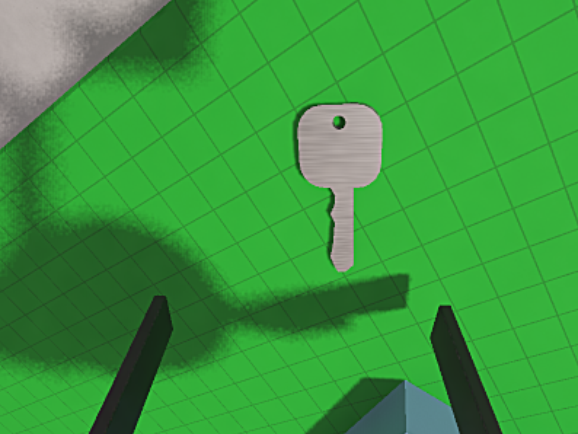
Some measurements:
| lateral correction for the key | right |
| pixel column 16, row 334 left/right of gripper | left |
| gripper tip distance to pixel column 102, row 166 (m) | 0.090 |
